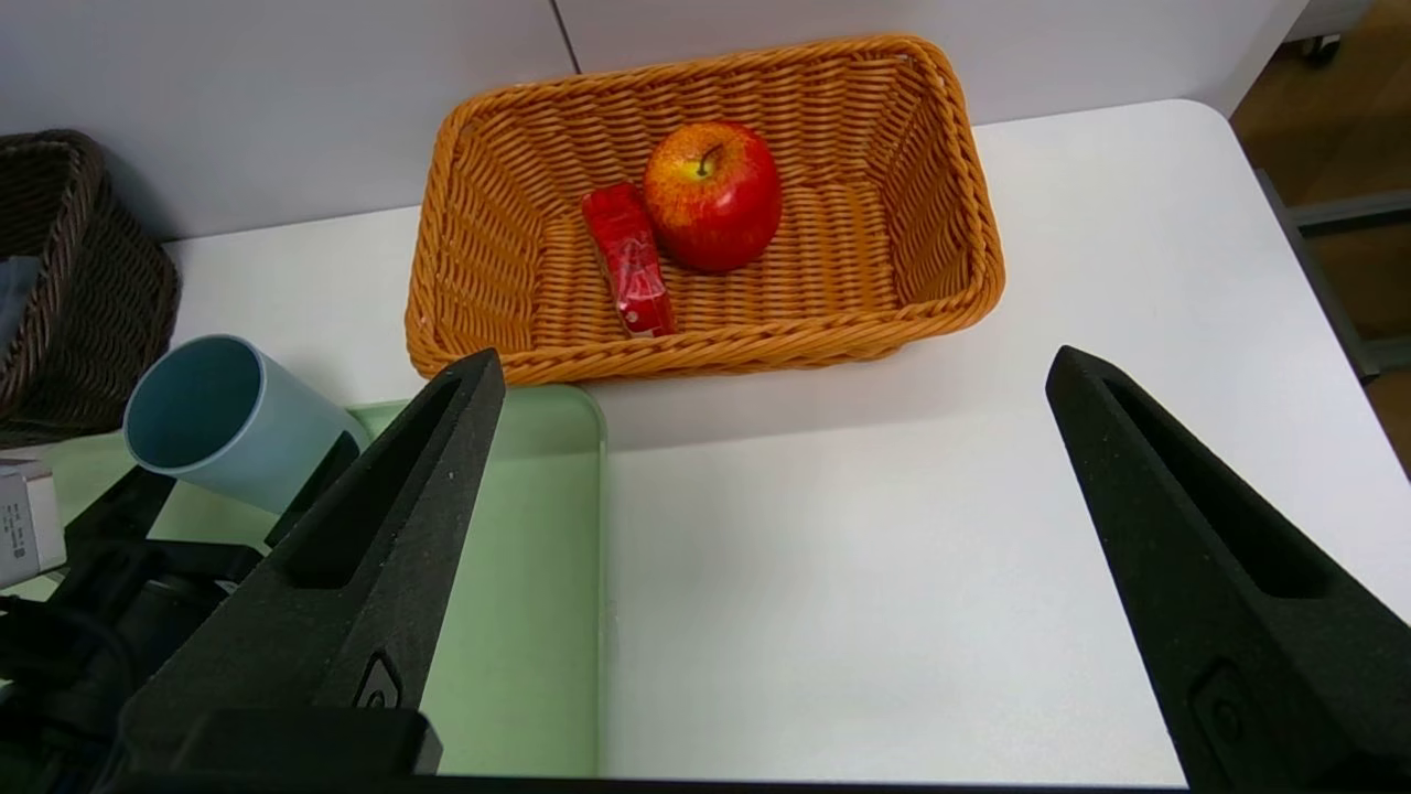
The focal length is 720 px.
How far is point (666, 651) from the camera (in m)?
0.364
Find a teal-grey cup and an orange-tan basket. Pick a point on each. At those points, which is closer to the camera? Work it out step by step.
Teal-grey cup: pixel (207, 406), depth ≈ 37.3 cm
Orange-tan basket: pixel (874, 277), depth ≈ 42.8 cm
Depths: 37.3 < 42.8
Answer: teal-grey cup
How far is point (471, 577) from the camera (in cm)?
39.4
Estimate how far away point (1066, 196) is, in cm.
47.0
